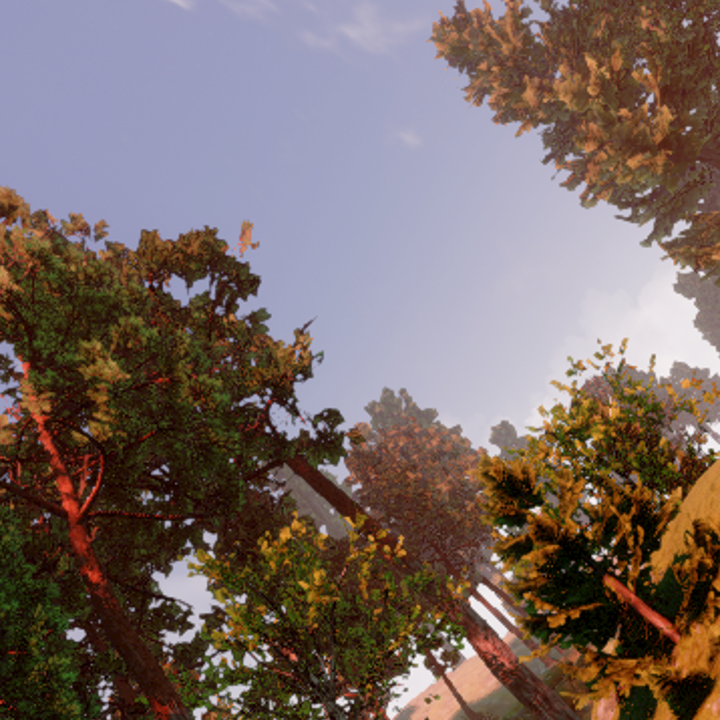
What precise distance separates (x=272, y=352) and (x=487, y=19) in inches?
2501

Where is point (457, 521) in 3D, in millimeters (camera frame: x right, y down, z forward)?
(9471, 15766, 59245)

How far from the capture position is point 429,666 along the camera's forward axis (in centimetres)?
5514

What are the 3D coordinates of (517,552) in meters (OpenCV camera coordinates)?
(2.35, 2.86, 8.98)

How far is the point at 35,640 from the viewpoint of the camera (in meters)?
16.4

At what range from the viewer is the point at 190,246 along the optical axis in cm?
3801

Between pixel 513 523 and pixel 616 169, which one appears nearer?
pixel 513 523

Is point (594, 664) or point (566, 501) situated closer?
point (594, 664)

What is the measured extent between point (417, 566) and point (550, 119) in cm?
6037

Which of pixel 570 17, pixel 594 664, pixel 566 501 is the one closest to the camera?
pixel 594 664

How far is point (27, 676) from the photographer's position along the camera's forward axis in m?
17.0

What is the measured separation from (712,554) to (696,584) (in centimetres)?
60

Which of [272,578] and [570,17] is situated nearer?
[272,578]

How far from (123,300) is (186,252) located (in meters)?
8.05

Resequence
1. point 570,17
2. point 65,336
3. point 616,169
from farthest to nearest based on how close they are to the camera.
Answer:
point 570,17, point 616,169, point 65,336

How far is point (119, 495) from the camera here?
30366 millimetres

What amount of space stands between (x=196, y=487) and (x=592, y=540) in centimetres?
2502

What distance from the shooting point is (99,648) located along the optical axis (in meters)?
29.9

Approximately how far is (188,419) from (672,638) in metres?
22.1

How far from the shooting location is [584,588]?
8.52 metres

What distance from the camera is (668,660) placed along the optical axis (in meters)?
7.58

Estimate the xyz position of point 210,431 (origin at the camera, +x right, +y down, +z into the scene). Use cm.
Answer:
(-604, 318, 2708)

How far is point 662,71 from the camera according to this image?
199 ft
